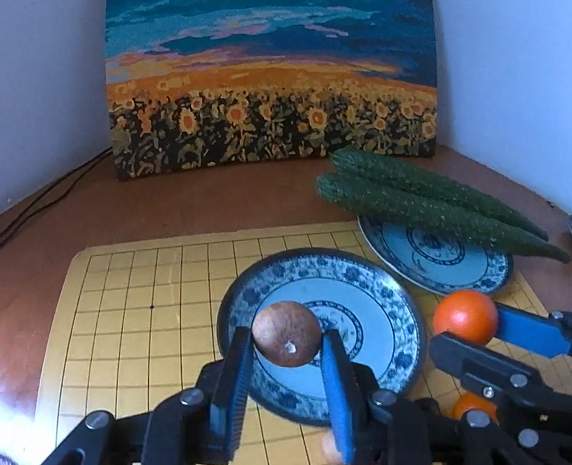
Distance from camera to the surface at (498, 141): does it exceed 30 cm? yes
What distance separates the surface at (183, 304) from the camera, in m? 0.227
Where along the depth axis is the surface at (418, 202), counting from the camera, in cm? 26.8
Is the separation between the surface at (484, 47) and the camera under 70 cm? yes
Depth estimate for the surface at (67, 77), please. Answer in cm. 31.6
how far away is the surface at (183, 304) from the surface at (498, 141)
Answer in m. 0.566
